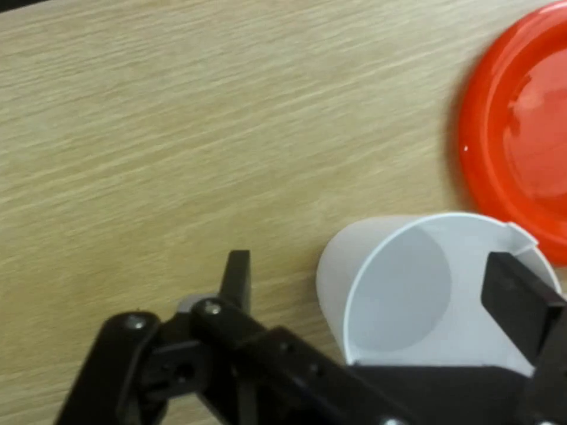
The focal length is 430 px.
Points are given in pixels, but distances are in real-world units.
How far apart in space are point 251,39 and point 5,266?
159 millimetres

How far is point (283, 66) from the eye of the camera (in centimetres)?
21.4

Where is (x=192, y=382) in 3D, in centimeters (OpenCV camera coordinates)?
(-2.4, 4.5, 11.5)

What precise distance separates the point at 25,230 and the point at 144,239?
0.179ft

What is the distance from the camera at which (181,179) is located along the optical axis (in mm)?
212

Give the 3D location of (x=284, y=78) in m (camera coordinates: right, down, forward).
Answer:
(0.001, -0.066, 0.214)

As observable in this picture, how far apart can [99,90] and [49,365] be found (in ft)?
0.438

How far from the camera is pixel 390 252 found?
0.718 feet

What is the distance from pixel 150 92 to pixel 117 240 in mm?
73

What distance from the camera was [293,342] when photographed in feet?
0.306

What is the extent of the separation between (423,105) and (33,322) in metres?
0.218

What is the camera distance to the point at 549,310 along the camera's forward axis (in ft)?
0.405

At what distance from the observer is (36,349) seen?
208 mm

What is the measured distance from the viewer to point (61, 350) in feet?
0.684

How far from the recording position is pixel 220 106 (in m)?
0.212

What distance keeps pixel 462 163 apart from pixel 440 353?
9.6cm

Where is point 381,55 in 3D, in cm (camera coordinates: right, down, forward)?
(4.9, -7.9, 21.8)

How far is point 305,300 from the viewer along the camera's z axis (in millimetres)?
218
